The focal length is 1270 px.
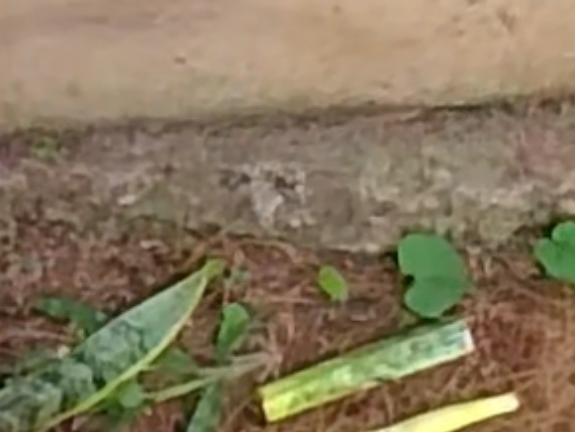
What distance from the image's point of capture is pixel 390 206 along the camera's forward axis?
0.63 m

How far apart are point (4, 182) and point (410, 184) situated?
0.20 m

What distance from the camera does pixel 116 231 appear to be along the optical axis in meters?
0.64

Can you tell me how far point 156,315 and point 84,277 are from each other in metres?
0.05

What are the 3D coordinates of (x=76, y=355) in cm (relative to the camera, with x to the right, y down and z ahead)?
(-10.4, 6.9, 61.9)

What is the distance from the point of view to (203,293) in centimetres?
63.4

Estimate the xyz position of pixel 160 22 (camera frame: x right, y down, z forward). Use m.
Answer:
(-0.058, -0.088, 0.577)

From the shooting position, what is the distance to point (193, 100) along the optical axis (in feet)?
2.04

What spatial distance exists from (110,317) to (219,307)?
0.06m

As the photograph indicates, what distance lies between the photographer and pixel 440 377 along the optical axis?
0.61 metres

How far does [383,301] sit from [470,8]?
5.86 inches

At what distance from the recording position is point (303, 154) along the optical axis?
635mm

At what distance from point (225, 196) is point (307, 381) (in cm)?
10.1

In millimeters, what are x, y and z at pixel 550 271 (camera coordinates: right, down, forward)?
(125, 27, 618)

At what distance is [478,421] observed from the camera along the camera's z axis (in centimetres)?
60.2

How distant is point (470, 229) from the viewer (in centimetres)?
63.8

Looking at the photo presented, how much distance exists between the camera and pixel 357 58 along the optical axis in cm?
61.1

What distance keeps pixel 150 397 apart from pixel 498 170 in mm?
204
